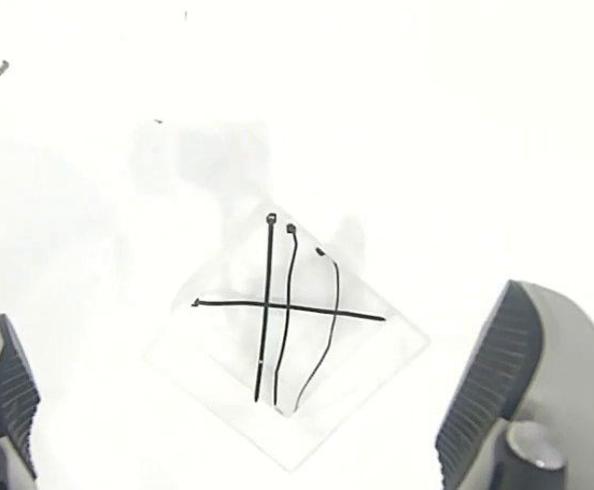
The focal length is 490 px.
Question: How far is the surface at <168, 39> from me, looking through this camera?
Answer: 21.9cm.

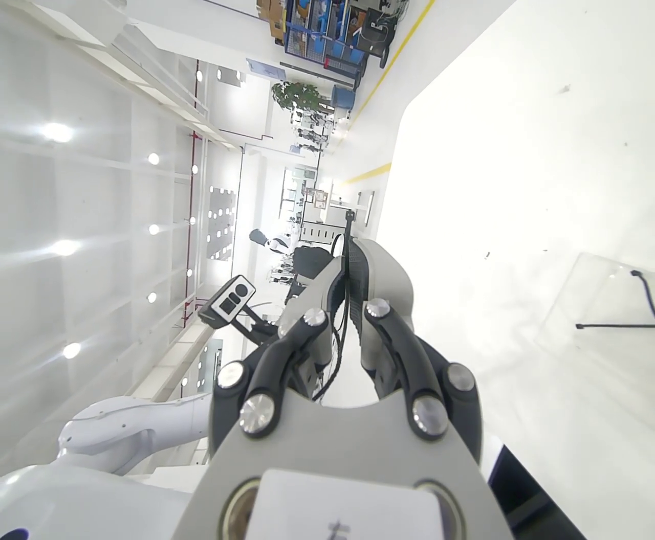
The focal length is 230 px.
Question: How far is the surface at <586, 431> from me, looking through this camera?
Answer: 20.1cm.

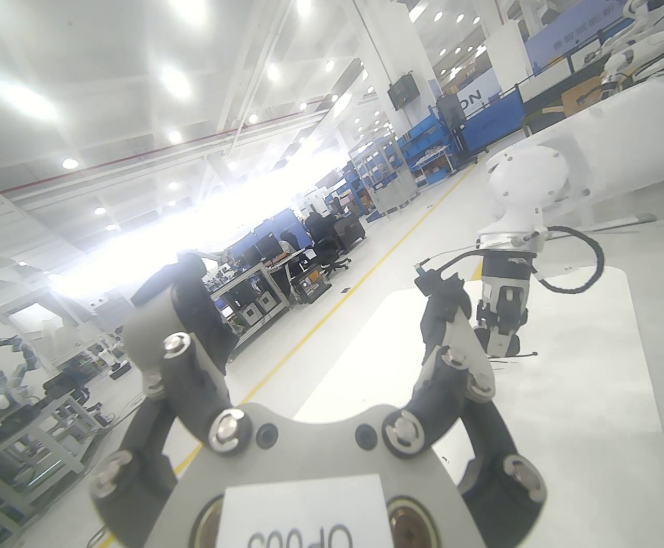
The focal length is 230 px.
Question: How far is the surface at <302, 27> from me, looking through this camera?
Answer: 451.1cm.

